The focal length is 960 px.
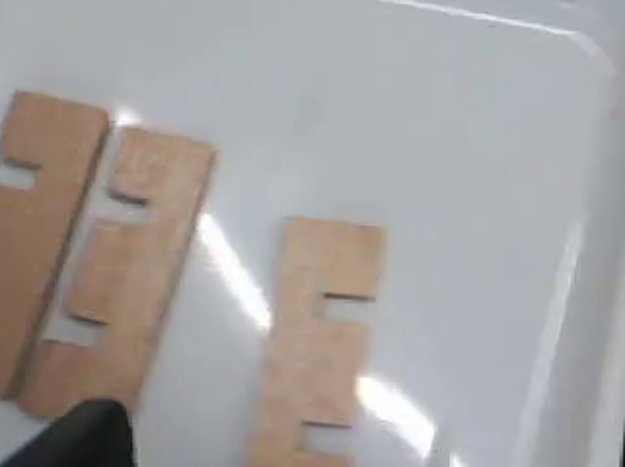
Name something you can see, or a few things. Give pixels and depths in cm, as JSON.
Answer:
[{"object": "tray", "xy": [501, 158], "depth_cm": 25.7}]

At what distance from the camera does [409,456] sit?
0.238m

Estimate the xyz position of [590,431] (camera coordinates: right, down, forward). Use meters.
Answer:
(0.068, 0.048, 0.233)

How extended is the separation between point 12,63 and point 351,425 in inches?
5.27

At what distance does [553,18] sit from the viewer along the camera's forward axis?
0.875 feet

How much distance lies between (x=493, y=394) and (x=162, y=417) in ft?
0.274

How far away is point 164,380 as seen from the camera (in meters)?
0.244

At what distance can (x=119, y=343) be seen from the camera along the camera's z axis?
0.243 meters

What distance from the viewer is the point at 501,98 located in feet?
0.858

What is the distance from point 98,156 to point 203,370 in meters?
0.063

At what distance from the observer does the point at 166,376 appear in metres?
0.244

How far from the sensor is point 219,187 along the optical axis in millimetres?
256

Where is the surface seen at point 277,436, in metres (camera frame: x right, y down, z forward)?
(-0.009, 0.050, 0.237)

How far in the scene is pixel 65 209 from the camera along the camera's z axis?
252mm
